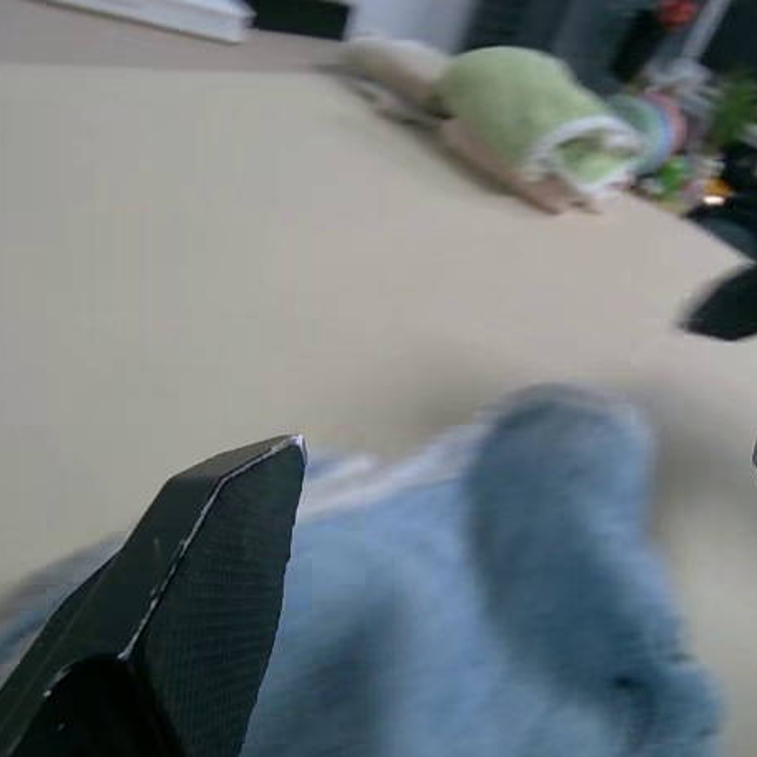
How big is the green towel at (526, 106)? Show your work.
Real span ≈ 15.3 cm
Edges: (469, 53), (610, 184)
Span in the image = √((610 − 469)² + (184 − 53)²) = 192 px
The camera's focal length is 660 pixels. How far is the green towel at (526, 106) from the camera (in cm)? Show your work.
Depth = focal length × real span ÷ span in the image = 660 × 15.3 ÷ 192 = 52.6 cm
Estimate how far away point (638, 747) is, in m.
0.145
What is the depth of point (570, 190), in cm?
50.9
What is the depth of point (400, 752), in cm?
11.9
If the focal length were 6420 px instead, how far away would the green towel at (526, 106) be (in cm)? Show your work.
Depth = focal length × real span ÷ span in the image = 6420 × 15.3 ÷ 192 = 511.6 cm
